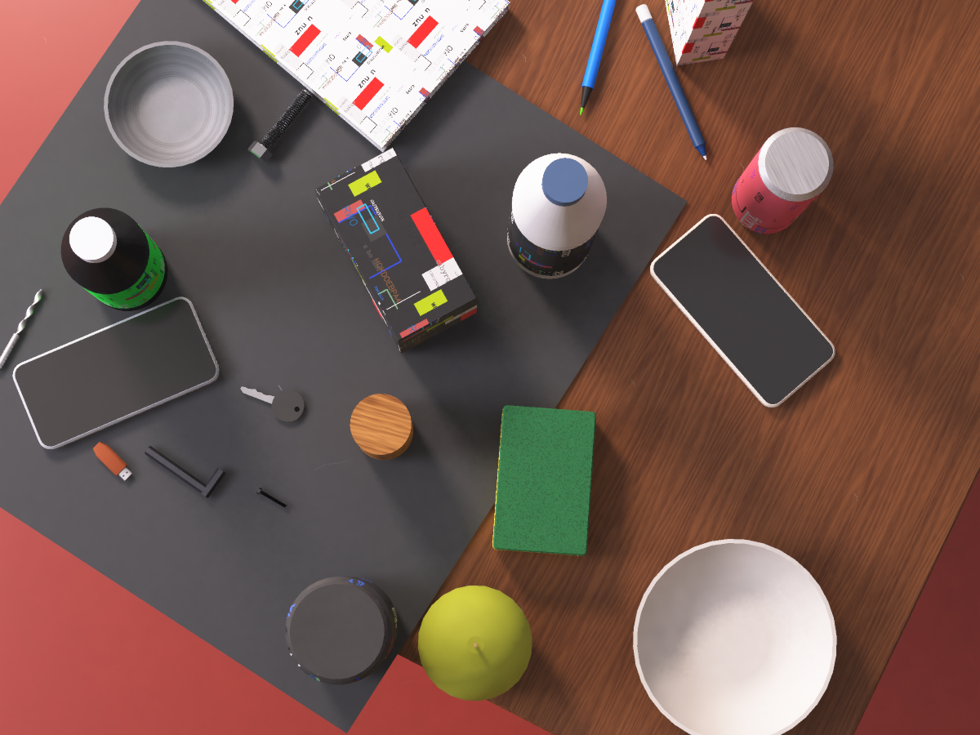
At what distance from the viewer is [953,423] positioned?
1.412 meters

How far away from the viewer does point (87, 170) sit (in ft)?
4.653

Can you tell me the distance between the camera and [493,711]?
203.4 cm

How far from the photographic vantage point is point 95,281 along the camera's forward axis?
51.13 inches

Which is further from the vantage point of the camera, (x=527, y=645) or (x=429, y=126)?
(x=429, y=126)

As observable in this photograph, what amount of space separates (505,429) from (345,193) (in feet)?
0.689

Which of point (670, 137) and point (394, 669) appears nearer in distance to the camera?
point (670, 137)

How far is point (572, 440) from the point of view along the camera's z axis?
1374mm

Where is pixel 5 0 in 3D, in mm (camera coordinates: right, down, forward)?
(-554, -420, 2112)

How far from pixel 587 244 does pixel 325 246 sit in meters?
0.219

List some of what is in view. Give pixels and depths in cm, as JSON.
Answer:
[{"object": "plug", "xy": [112, 461], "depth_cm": 138.9}, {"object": "pen", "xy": [671, 79], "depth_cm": 142.8}]

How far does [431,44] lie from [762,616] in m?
0.502

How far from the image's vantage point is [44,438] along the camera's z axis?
4.549 ft

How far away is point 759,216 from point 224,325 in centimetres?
41.2

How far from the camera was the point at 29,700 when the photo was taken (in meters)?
2.026

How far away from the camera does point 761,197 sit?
52.17 inches

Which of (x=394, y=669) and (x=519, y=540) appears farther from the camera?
(x=394, y=669)

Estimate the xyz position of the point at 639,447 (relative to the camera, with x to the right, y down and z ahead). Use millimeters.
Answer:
(114, 61, 1405)
